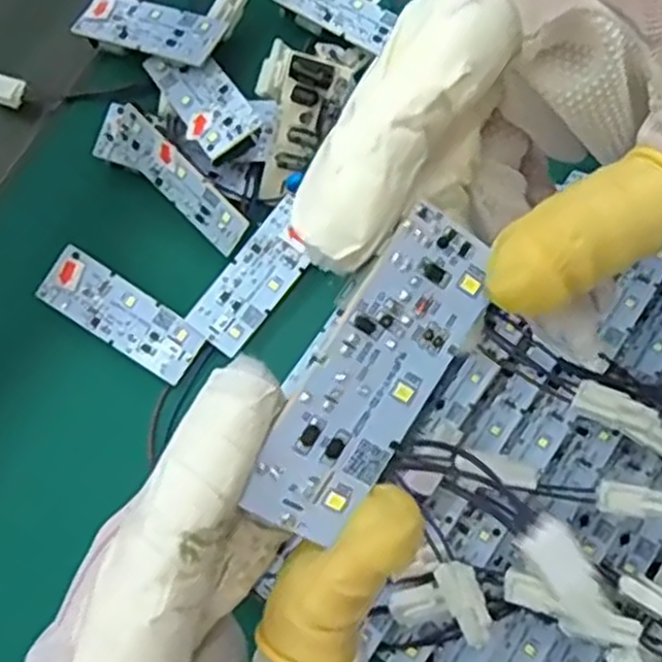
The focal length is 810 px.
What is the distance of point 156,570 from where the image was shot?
0.434ft

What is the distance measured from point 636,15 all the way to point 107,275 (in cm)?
22.7

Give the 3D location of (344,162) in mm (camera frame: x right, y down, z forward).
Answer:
(2, -29, 138)

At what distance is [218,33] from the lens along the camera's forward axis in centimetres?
31.3

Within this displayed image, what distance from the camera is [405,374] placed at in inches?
5.96

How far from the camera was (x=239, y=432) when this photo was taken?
0.138 m

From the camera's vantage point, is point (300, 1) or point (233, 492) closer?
point (233, 492)

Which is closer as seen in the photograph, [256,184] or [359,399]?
[359,399]

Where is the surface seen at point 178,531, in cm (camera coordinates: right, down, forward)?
(-2.5, 3.2, 13.4)

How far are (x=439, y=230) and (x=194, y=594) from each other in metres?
0.075

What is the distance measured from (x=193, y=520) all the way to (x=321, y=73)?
0.675 ft

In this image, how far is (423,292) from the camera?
149 mm

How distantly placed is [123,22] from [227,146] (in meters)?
0.077

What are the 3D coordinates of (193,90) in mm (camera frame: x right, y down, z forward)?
(-54, -95, 314)

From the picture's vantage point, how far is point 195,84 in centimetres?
31.4

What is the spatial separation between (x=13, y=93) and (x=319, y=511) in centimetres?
25.6

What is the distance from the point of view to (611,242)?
0.146 metres

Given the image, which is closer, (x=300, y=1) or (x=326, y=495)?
(x=326, y=495)

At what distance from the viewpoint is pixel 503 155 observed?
0.179 metres

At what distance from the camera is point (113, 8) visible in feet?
1.072

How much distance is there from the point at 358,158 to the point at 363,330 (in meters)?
0.031
